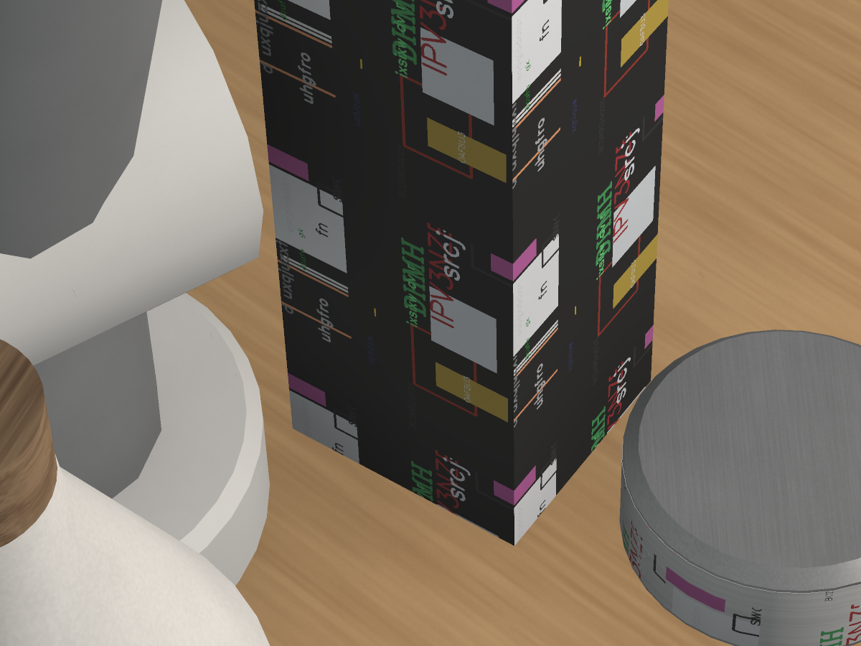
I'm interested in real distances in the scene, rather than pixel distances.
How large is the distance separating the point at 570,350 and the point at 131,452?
0.372 ft

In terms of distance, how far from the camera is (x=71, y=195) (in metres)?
0.671

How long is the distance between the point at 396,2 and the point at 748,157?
0.777ft

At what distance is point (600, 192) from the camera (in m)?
0.754

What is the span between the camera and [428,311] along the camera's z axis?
0.760m

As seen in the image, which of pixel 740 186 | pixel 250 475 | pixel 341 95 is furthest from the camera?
pixel 740 186

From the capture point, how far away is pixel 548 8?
2.235 ft

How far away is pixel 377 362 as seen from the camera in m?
0.790

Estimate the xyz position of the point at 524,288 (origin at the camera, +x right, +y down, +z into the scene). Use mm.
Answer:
(23, -8, 739)

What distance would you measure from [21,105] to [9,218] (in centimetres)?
5.3

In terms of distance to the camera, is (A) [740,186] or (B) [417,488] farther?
(A) [740,186]

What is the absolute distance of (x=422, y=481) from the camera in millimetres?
814

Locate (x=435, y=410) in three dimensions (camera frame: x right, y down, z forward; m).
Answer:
(0.001, 0.022, 0.788)

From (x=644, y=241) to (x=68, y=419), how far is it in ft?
0.513

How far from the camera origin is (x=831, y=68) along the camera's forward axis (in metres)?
0.924

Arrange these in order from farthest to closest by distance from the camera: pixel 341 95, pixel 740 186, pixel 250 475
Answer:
pixel 740 186, pixel 250 475, pixel 341 95

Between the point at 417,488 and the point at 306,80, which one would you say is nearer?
the point at 306,80

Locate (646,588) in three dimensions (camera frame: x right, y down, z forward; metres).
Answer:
(0.055, 0.068, 0.794)

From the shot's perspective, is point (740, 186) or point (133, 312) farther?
point (740, 186)

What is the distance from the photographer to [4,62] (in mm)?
602

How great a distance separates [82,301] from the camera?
2.309ft

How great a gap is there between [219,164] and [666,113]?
0.241 meters

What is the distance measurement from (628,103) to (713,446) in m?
0.096
